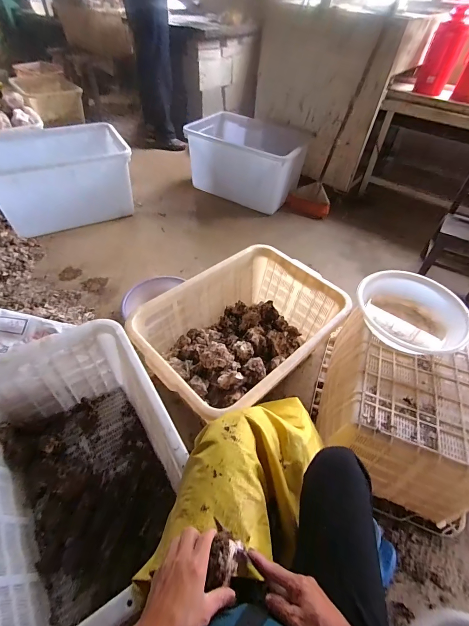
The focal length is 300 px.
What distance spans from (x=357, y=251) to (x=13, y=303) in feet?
5.323

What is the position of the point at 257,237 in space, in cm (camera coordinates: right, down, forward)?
(12.3, -41.3, 164.4)

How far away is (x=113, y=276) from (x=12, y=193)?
1.958 ft

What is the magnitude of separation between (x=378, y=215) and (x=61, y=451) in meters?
2.133

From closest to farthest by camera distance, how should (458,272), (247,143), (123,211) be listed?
(458,272), (123,211), (247,143)

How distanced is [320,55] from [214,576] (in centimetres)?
213.6

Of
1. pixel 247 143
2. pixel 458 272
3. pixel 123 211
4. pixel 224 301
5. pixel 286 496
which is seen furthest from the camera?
pixel 247 143

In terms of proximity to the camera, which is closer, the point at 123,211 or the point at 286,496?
the point at 286,496

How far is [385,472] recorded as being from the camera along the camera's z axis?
0.741 meters

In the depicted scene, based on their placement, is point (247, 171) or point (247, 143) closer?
point (247, 171)

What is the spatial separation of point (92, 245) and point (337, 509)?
4.955 ft

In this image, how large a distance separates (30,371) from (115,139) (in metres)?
1.391

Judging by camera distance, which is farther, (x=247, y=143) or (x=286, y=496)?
(x=247, y=143)

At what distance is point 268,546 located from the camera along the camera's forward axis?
50.5 centimetres

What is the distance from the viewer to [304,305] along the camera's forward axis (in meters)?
1.137

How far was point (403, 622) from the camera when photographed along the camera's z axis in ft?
2.239

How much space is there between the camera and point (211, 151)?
1.775 metres

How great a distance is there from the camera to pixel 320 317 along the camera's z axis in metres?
1.097

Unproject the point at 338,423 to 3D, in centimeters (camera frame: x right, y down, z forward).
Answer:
(27.5, 29.1, 79.2)

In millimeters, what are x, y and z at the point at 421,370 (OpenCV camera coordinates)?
(520, 161, 834)

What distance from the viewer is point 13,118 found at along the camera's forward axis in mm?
1798

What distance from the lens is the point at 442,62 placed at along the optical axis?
5.250 feet

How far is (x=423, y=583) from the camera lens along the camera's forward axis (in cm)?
74.5
